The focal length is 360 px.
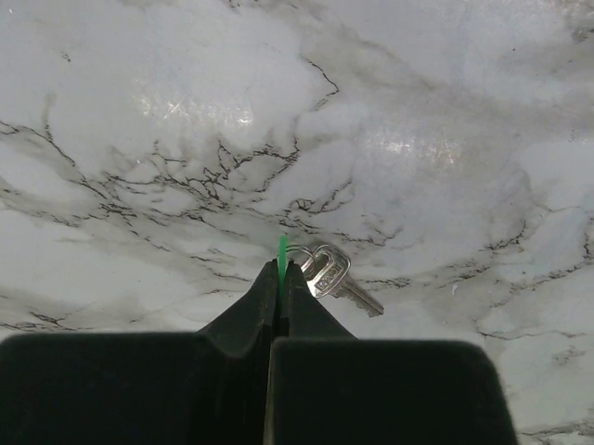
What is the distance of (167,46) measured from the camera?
12.0 centimetres

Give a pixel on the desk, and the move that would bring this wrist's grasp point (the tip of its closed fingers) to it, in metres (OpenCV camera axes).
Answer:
[418, 111], offset (0.049, -0.060, -0.021)

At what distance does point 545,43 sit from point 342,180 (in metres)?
0.079

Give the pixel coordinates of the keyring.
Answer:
(293,248)

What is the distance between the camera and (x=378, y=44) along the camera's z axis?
0.385 ft

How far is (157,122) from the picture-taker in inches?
5.29

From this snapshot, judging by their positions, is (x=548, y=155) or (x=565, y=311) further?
(x=565, y=311)

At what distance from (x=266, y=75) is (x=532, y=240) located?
0.131 metres

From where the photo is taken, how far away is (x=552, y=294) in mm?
173

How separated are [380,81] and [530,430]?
253mm

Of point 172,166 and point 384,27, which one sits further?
point 172,166

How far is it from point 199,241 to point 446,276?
0.380ft

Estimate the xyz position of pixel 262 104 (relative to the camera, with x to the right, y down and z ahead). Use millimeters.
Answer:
(-13, -44, 129)

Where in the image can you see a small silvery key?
[332,274]

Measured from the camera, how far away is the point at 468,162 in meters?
0.138

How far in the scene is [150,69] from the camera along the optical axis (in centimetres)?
12.4

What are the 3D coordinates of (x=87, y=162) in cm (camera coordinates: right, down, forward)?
(-8.5, -2.6, 14.4)

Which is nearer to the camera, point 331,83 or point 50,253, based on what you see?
point 331,83

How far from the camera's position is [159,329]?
19.8 centimetres

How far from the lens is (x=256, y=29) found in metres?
0.116
